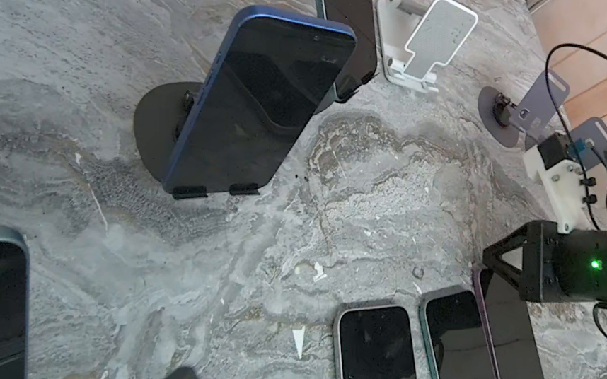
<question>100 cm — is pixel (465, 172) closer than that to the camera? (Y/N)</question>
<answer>Y</answer>
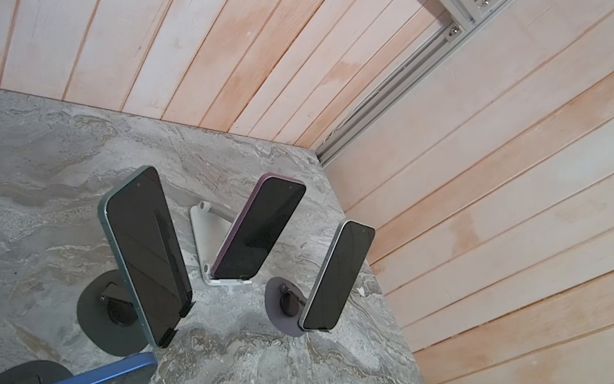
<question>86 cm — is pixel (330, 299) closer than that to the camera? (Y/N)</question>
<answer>Y</answer>
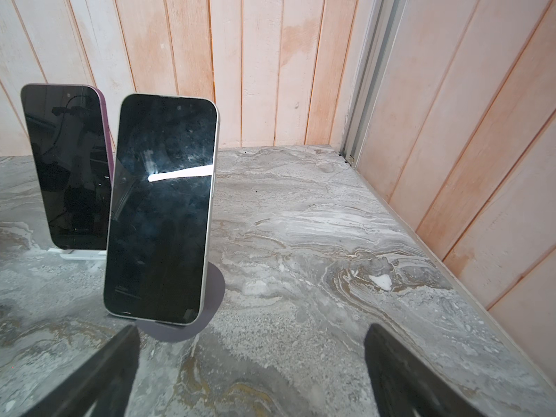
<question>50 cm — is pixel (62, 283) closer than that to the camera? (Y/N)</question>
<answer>Y</answer>
